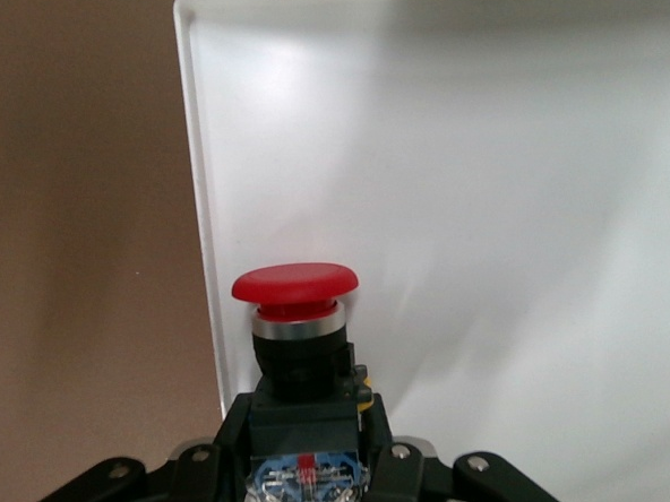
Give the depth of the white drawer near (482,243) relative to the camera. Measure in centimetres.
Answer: 22.2cm
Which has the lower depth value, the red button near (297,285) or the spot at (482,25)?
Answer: The red button near (297,285)
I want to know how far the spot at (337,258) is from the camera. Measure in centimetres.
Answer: 22.0cm
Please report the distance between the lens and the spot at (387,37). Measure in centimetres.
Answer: 20.5cm
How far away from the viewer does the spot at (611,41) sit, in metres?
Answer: 0.208m
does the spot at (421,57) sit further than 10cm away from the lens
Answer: Yes
